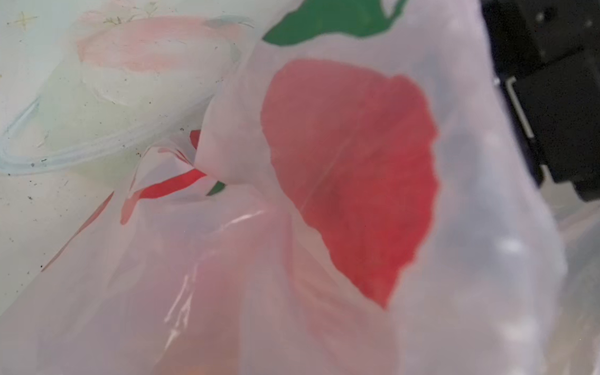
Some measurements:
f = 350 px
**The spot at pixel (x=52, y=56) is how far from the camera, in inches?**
12.5 inches.

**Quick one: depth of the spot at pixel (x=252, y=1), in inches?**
15.3 inches.

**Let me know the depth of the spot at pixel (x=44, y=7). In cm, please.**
34.7 centimetres.

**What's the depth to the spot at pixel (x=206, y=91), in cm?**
32.3 centimetres.

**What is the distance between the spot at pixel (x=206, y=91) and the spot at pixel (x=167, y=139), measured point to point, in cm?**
6.1 centimetres.

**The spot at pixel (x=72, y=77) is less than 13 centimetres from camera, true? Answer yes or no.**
No.

